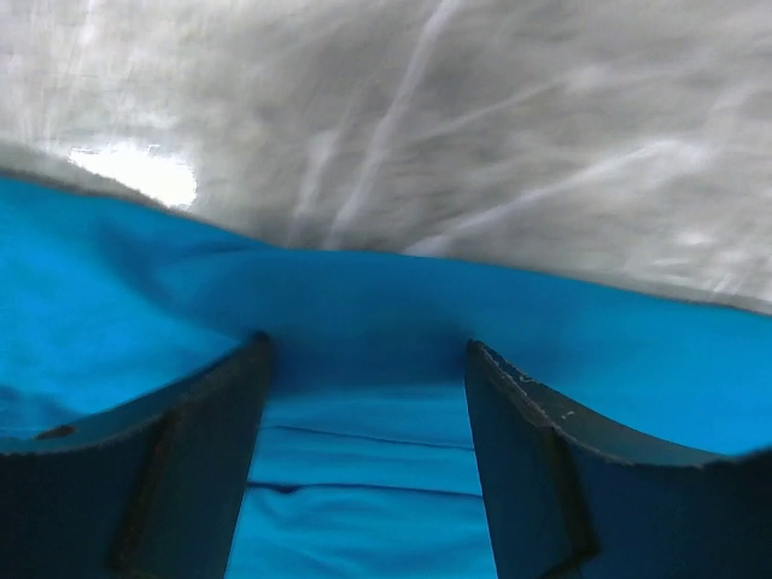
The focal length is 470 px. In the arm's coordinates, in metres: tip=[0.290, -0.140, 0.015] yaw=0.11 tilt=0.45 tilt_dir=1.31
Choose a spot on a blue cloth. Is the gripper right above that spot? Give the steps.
Blue cloth: pixel (124, 296)
Going straight down, the gripper lands at: (362, 335)
Offset right in the image ≈ -0.069 m
Offset up in the image ≈ 0.021 m
Image right, in the arm's axes = (cos(yaw), sin(yaw)) = (cos(0.11), sin(0.11)) = (0.994, 0.110)
Image up, in the arm's axes = (-sin(yaw), cos(yaw)) = (-0.110, 0.994)
Move = offset right × image right + offset up × image up = -0.069 × (0.994, 0.110) + 0.021 × (-0.110, 0.994) = (-0.071, 0.013) m
Goal = tip + move = (0.290, -0.140) + (-0.071, 0.013) = (0.219, -0.127) m
Length of the move = √((-0.071)² + 0.013²) = 0.072 m
Lined up (within 0.02 m)? 0.072 ≥ 0.02, so no
